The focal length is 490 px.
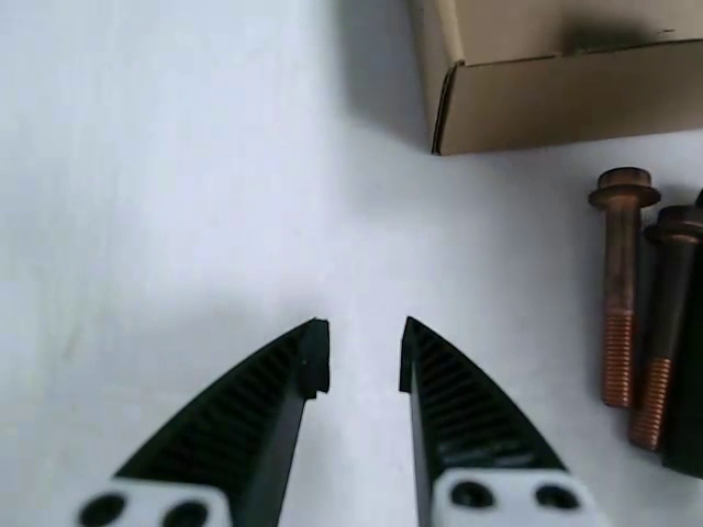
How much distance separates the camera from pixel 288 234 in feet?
0.591

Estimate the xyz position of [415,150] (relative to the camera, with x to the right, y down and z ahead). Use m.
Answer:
(0.024, -0.042, 0.186)

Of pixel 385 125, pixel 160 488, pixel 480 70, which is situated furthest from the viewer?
pixel 385 125

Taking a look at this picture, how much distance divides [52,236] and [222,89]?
0.086 meters

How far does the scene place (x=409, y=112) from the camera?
191 millimetres

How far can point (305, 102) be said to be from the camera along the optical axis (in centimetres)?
19.6

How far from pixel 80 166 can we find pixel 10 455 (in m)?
0.106

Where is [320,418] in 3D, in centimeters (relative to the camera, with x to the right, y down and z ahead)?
(-1.0, 5.1, 16.1)

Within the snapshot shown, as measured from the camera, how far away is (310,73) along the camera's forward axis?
0.200 m

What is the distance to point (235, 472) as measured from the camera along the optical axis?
83 mm

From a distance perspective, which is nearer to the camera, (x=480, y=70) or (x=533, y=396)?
(x=480, y=70)

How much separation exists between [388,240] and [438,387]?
0.261ft

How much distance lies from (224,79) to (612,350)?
0.174 m

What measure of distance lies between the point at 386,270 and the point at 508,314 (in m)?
0.043

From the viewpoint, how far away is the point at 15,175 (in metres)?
0.196

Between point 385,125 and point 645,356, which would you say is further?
point 385,125

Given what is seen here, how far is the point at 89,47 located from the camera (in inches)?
8.34

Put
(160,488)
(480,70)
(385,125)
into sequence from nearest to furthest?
(160,488) < (480,70) < (385,125)

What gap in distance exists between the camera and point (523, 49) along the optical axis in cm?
19.3

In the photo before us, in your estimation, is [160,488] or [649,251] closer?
[160,488]

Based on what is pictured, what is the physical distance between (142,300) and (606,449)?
0.527 feet

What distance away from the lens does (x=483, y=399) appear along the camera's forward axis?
0.100 m

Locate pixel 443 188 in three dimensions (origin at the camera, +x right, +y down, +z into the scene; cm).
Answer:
(3.3, -2.7, 18.1)
